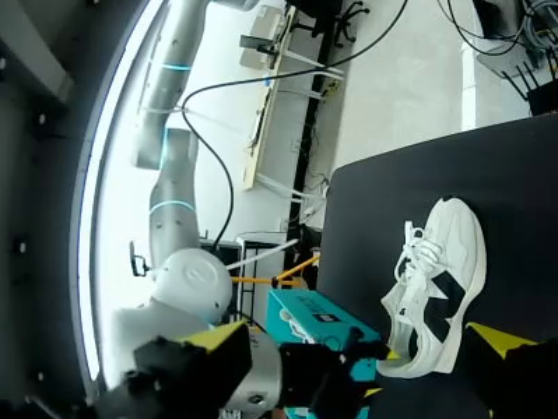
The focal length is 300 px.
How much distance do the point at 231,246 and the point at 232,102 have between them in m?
1.684

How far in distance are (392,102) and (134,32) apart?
10.385 feet

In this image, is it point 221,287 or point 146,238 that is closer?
point 221,287

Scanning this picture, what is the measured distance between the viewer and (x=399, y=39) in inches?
78.36

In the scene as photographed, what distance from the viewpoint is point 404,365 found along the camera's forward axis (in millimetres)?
364

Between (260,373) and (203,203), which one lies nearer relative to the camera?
(260,373)

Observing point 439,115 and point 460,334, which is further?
point 439,115

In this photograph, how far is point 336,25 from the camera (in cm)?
313.6

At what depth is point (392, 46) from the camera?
6.825ft

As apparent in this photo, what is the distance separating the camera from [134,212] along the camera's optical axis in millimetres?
3057

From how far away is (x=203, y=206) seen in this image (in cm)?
326.2

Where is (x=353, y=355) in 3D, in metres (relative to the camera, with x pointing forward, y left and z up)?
(0.341, -0.089, -0.191)

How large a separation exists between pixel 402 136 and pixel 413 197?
4.866ft

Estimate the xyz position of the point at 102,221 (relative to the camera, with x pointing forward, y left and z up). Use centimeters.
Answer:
(295.9, 206.6, -10.1)

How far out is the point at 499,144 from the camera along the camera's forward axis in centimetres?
34.0

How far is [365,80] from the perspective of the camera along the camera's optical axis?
2456 mm

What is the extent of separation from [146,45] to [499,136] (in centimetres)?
387.7
